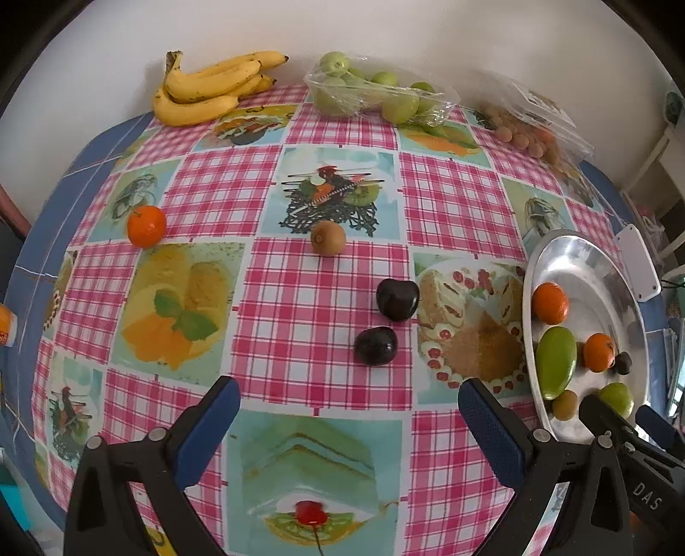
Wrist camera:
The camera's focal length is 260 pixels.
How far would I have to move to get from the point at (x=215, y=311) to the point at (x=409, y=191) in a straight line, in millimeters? 192
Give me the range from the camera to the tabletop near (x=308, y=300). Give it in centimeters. 17.8
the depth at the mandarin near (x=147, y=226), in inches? 6.6
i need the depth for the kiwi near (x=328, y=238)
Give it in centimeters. 17.2
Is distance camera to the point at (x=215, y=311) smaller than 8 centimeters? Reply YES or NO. NO
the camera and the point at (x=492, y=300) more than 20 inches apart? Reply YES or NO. NO
